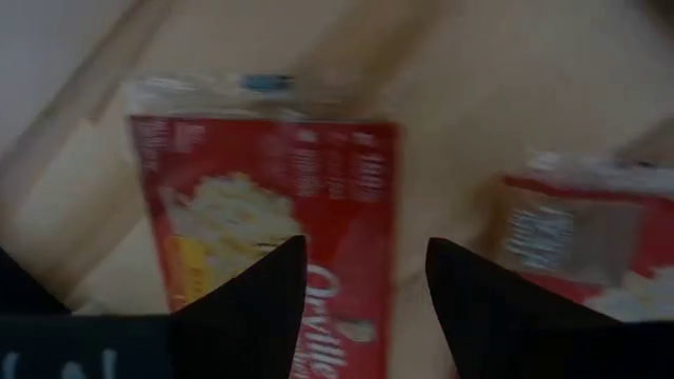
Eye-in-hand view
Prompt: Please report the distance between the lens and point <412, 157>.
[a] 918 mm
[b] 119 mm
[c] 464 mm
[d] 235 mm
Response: b

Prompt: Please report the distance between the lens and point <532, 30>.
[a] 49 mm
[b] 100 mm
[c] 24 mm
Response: b

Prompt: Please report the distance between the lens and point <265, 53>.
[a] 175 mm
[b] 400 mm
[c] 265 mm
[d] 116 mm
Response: d

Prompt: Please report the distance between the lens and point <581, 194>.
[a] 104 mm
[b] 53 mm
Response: a

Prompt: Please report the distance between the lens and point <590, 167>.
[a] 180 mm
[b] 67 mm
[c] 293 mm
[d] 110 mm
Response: d

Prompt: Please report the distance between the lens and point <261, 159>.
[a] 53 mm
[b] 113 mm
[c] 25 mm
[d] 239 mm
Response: b

